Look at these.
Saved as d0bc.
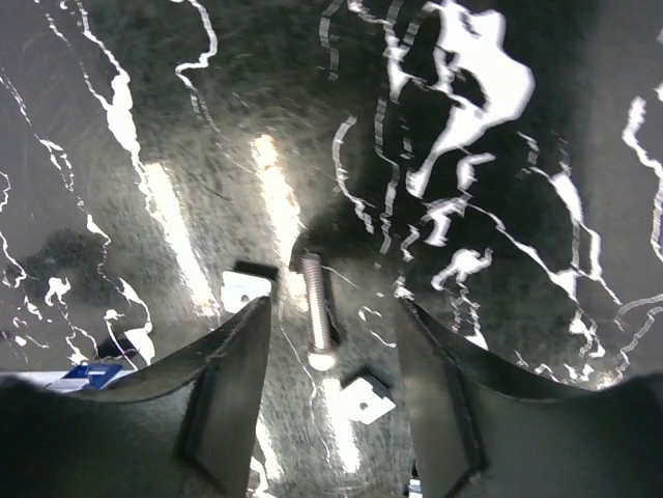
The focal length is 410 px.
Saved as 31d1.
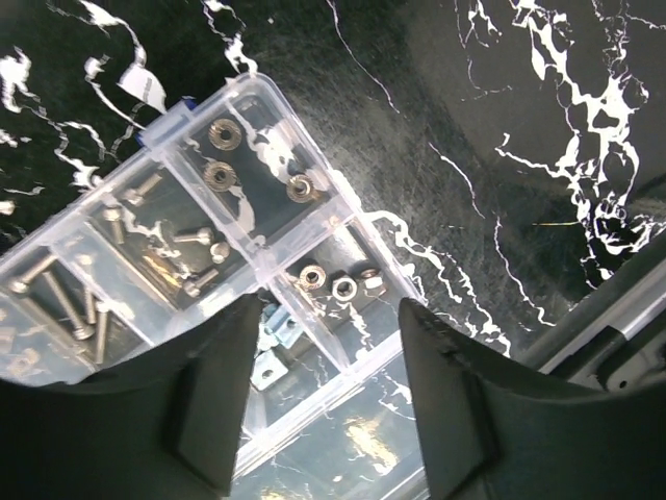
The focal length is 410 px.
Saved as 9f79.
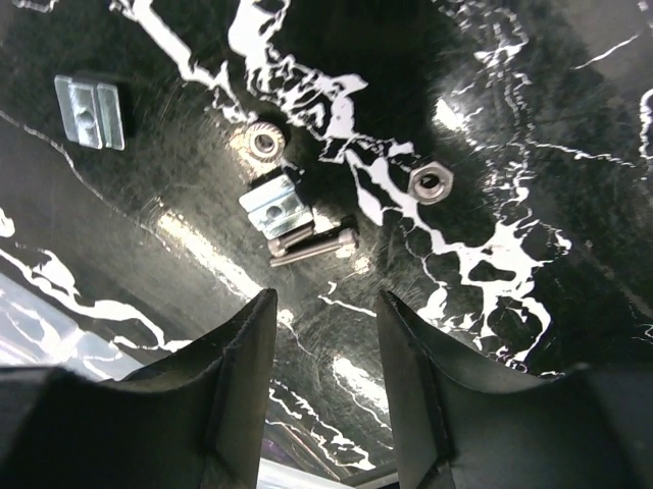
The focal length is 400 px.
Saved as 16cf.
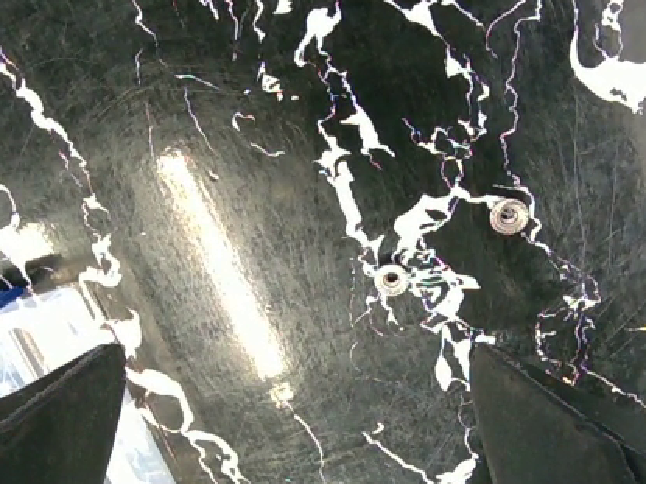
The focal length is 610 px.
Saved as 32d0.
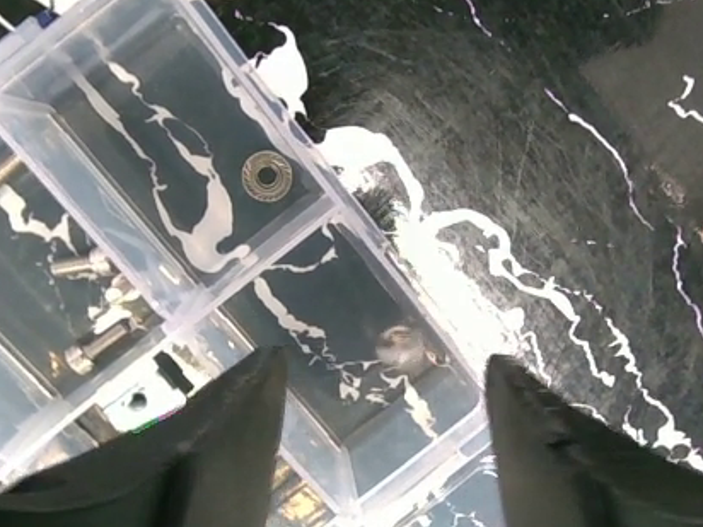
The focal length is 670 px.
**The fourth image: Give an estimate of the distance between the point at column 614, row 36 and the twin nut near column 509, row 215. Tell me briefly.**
Best guess: 7 centimeters.

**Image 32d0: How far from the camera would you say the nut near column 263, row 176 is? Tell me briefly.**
19 centimeters.

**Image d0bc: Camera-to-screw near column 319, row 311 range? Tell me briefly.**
Depth: 16 centimeters.

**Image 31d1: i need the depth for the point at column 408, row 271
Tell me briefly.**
23 centimeters from the camera.

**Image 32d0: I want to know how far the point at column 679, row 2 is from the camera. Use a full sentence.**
The camera is 19 centimeters from the point at column 679, row 2.

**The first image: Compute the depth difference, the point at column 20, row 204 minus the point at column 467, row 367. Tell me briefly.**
It's 10 centimeters farther away.

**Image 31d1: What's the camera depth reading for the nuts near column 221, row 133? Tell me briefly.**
It's 18 centimeters away.

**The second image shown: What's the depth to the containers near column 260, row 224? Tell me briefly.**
20 centimeters from the camera.

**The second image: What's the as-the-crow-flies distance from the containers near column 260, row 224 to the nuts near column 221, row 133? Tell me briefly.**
Close to 5 centimeters.

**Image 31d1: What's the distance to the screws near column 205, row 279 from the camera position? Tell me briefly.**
It's roughly 20 centimeters from the lens.

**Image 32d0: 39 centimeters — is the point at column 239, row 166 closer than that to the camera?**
yes

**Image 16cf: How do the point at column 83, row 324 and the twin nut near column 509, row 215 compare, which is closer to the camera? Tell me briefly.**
The twin nut near column 509, row 215.

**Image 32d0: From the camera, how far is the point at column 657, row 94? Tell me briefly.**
The depth is 19 centimeters.

